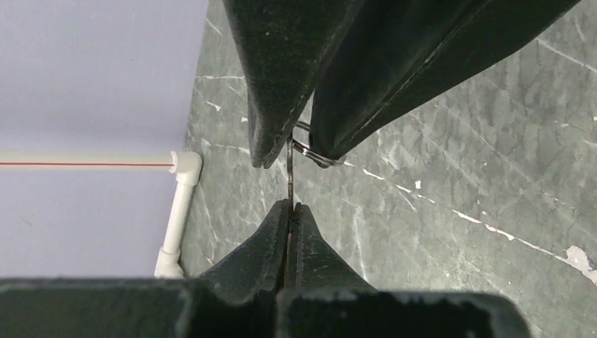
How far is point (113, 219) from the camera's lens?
26.13 inches

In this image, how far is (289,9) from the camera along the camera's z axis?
63 millimetres

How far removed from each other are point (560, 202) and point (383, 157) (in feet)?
0.489

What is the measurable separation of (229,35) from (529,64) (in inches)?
16.77

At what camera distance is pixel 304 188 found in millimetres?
452

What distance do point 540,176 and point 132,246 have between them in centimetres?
63.5

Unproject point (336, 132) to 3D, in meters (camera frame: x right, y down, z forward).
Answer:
(0.011, -0.011, 0.116)

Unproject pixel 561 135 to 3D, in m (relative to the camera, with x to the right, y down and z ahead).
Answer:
(0.174, -0.022, 0.259)

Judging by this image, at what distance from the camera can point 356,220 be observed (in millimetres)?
393

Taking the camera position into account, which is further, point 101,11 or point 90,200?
point 90,200

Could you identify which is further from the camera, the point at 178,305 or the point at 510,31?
the point at 510,31

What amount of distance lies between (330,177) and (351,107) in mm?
312

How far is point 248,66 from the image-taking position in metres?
0.076

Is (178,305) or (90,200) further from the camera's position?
(90,200)

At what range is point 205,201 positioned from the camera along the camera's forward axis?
62.5 centimetres

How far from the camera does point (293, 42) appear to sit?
2.77 inches

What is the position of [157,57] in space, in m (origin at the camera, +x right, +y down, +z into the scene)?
(-0.216, -0.172, 0.623)

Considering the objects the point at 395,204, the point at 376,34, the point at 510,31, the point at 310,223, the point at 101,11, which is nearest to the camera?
the point at 510,31

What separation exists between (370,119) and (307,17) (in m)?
0.047

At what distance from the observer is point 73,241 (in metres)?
0.636

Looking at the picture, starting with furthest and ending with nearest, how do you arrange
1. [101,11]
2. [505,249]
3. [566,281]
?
[101,11] → [505,249] → [566,281]

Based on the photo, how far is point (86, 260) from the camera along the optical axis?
661mm

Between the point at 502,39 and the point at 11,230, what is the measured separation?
26.75 inches
